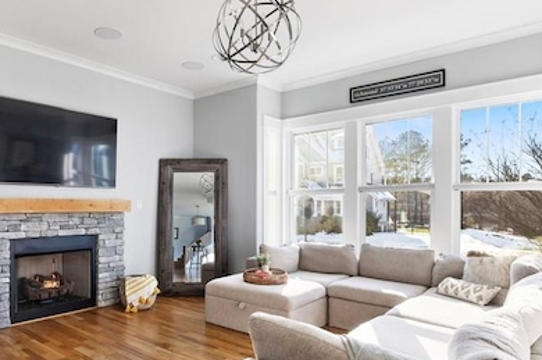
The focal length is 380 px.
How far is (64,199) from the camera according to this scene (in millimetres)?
3776

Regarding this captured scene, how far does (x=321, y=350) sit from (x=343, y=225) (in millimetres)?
3814

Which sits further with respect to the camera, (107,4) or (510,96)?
(510,96)

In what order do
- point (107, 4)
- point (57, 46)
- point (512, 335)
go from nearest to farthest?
1. point (512, 335)
2. point (107, 4)
3. point (57, 46)

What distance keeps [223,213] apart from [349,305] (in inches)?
82.8

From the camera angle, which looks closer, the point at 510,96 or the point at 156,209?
the point at 510,96

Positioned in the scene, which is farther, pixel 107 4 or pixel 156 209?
pixel 156 209

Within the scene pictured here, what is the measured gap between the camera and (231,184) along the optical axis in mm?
5269

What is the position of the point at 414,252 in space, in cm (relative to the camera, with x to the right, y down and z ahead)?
(140, 74, 410)

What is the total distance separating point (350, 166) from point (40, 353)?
157 inches

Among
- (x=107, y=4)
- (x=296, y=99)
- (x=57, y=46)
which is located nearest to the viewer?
(x=107, y=4)

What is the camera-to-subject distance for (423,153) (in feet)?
15.5

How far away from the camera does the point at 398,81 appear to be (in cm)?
481

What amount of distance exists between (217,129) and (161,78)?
3.41 feet

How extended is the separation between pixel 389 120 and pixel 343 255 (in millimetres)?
1729

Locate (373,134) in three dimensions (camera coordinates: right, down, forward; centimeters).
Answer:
(120, -54, 503)

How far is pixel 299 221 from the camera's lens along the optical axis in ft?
18.0

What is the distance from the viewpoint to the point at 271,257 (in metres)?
4.45

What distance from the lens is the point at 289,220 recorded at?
552 cm

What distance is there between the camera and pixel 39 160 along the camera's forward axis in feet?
12.0

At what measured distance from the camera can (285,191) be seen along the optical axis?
5549mm

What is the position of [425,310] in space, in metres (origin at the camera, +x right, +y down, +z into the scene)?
(1.11, 0.98, 3.01)

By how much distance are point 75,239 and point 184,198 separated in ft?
5.20
